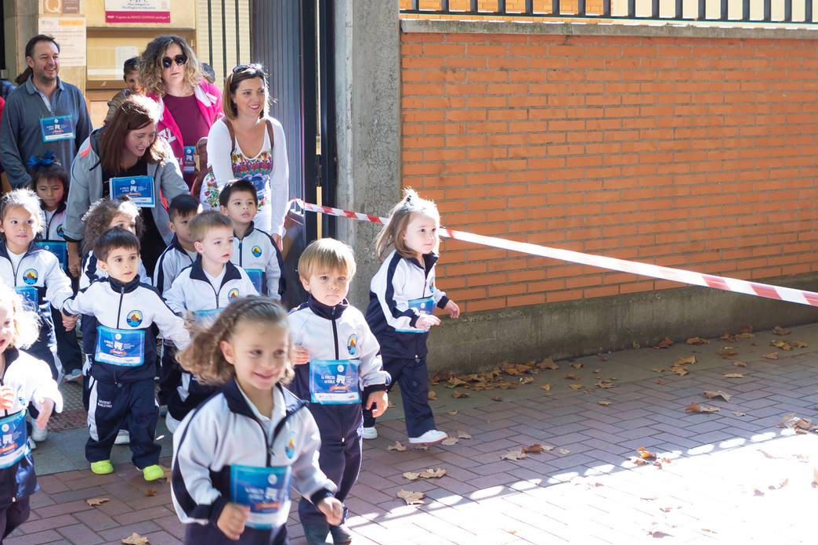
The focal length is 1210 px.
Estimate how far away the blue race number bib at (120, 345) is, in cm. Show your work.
Endpoints: (95, 345), (144, 345)
Physical span ≈ 25.2 cm
Span in the image = 144 − 95 = 49 px
Depth = focal length × physical span / span in the image = 1210 × 25.2 / 49 = 622.3 cm
